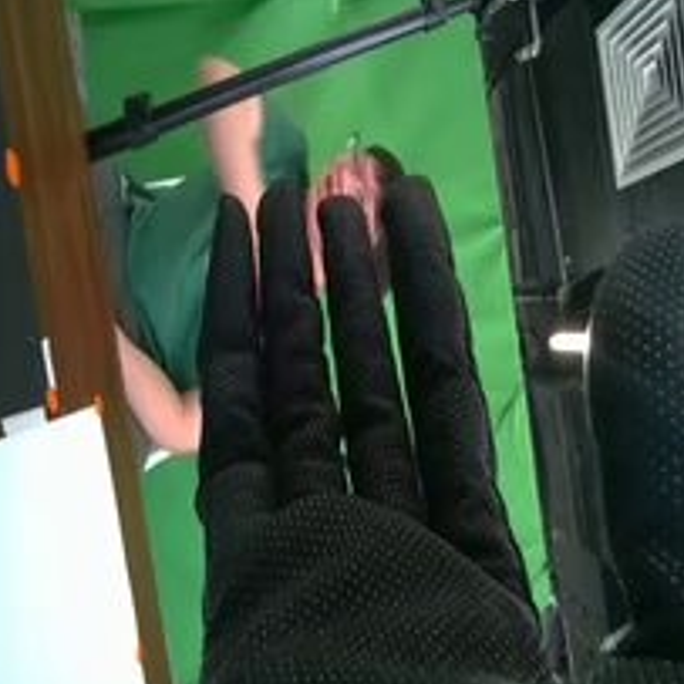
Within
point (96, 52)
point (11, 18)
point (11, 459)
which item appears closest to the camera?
point (11, 459)

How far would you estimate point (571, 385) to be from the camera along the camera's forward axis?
2265mm

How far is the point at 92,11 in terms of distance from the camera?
114.4 centimetres

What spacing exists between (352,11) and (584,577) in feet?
7.696

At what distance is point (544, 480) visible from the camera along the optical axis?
2.609 meters

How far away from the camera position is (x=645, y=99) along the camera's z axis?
1.583 m

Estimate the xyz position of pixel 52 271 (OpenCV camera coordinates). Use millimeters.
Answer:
(-267, -37, 353)

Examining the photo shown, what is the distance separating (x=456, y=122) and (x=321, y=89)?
50.4 centimetres

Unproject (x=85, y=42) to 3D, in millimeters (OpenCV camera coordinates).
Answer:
(-772, -509, 1151)

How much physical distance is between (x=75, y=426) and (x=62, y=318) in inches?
2.29

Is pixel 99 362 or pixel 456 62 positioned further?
pixel 456 62

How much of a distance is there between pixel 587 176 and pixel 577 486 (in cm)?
105.4

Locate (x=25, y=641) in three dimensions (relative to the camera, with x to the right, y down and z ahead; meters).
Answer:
(-0.216, 0.115, 0.264)

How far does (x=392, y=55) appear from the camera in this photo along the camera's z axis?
53.01 inches

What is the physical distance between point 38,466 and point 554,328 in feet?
8.521

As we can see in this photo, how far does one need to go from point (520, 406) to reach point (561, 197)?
118.8 cm

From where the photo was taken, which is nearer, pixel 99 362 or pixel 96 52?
pixel 99 362

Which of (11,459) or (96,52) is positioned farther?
(96,52)

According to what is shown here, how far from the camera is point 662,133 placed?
1551mm

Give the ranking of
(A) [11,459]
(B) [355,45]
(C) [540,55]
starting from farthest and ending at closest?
(C) [540,55] → (B) [355,45] → (A) [11,459]

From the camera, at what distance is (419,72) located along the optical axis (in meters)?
1.366

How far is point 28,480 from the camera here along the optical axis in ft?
0.946

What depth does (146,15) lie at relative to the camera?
1186 mm
